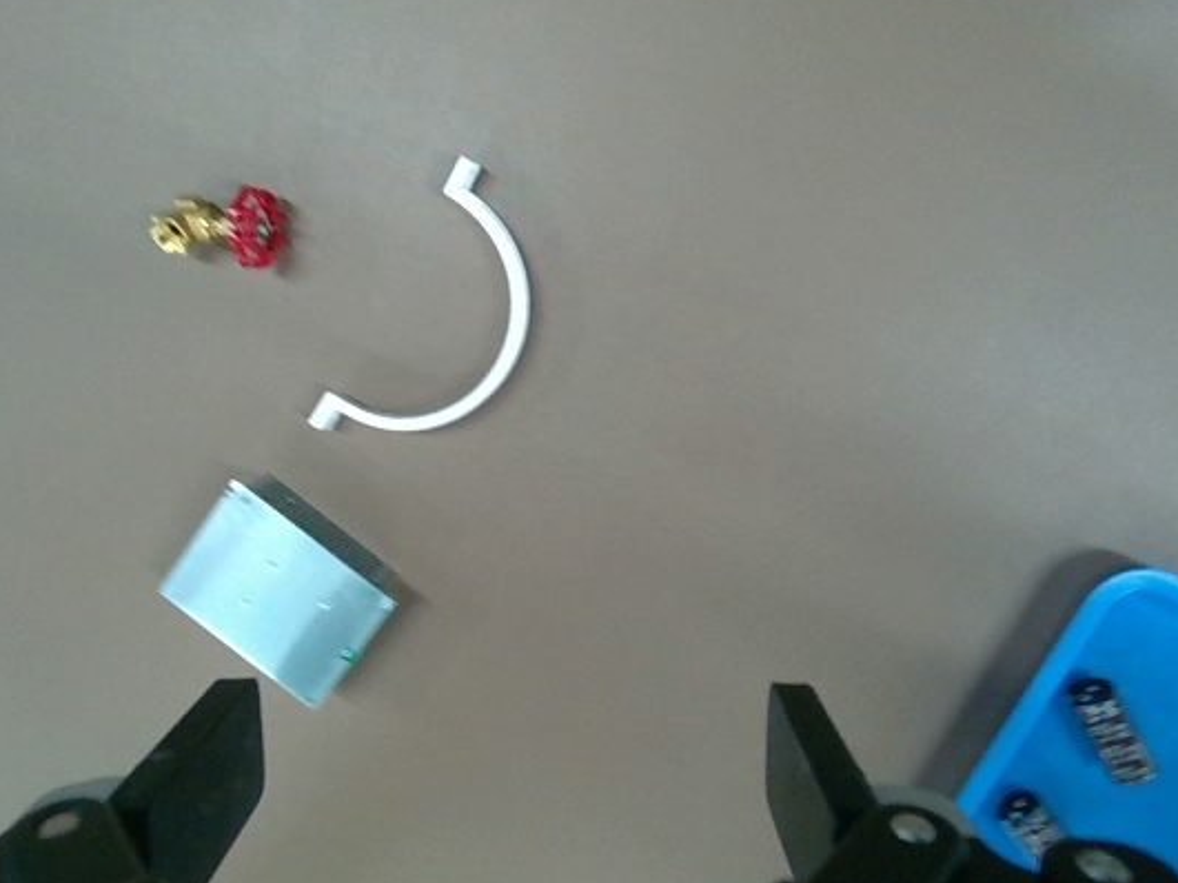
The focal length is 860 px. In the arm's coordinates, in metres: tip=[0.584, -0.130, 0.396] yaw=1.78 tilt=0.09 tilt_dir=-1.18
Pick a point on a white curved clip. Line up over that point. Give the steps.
White curved clip: pixel (331, 407)
Spot straight below the gripper: (606, 435)
Error right in the picture ≈ -0.176 m
Error up in the picture ≈ 0.022 m
Picture right, in the arm's axes = (cos(yaw), sin(yaw)) = (cos(1.78), sin(1.78)) = (-0.208, 0.978)
Picture up, in the arm's axes = (-sin(yaw), cos(yaw)) = (-0.978, -0.208)
Move = error right · picture right + error up · picture up = -0.176 · (-0.208, 0.978) + 0.022 · (-0.978, -0.208) = (0.015, -0.177) m
Goal = tip + move = (0.584, -0.130) + (0.015, -0.177) = (0.599, -0.307) m
Length of the move = √(0.015² + (-0.177)²) = 0.178 m
Lined up before moving (within 0.02 m)? 0.178 ≥ 0.02, so no
